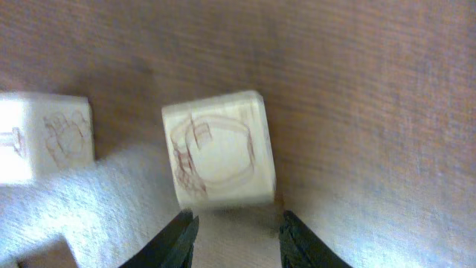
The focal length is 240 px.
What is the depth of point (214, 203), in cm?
7.3
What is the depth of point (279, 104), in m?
0.10
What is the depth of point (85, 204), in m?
0.12
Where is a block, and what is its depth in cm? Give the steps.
Position in the image: (217, 134)
Edge pixels: (170, 160), (270, 144)
Size in pixels = √((270 - 170)² + (160 - 144)²) = 101 px
Real size ≈ 3.0 cm
Depth = focal length × real size / size in pixels = 240 × 3.0 / 101 = 7.1 cm
